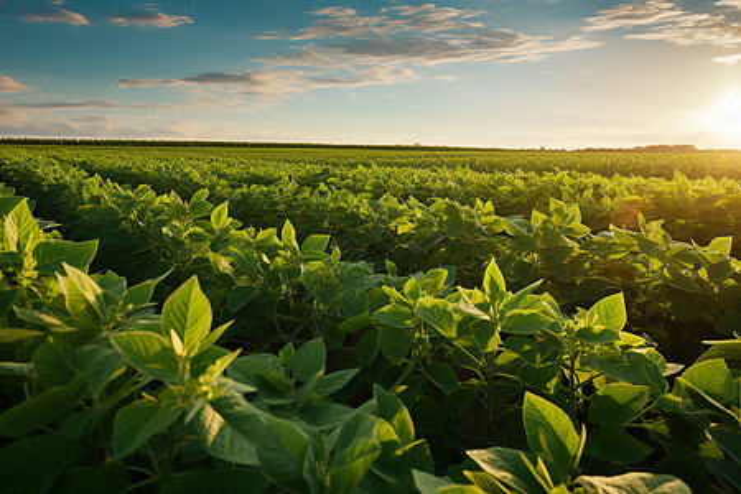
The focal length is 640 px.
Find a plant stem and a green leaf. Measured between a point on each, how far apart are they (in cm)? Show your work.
Plant stem: at (170, 453), depth ≈ 63.2 cm
Green leaf: at (550, 435), depth ≈ 67.0 cm
Difference in the image plane ≈ 38.4 cm
Depth difference = 67.0 - 63.2 = 3.8 cm
Total distance = √(difference in the image plane² + depth difference²) = √(38.4² + 3.8²) = 38.6 cm
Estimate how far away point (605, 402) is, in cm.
86.7
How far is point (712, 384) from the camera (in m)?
0.824
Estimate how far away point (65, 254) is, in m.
0.874
